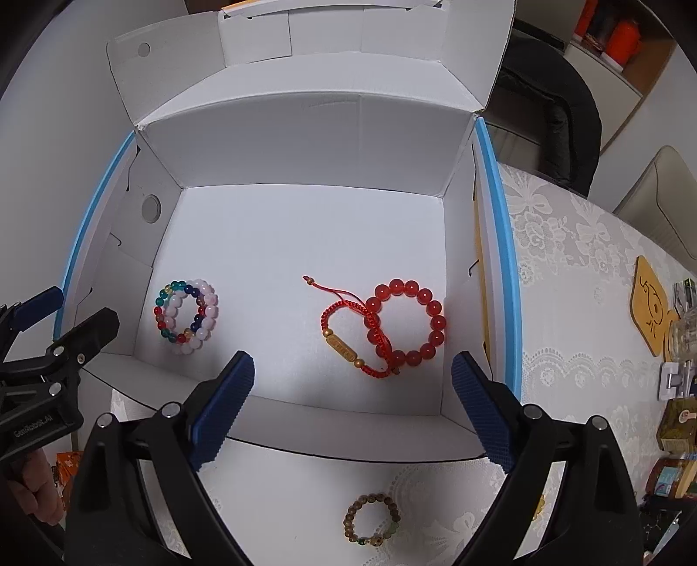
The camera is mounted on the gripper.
The spot at (x=327, y=505) lies at roughly 18 cm from the camera.
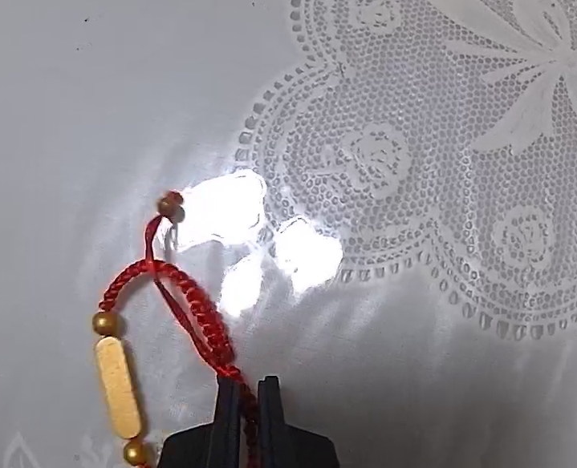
The spot at (x=224, y=156) lies at roughly 14 cm from the camera.
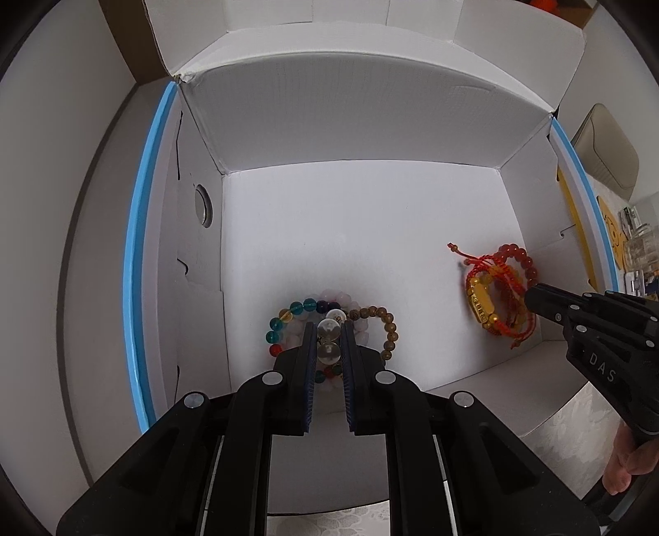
The spot at (x=356, y=181) lies at roughly 22 cm from the camera.
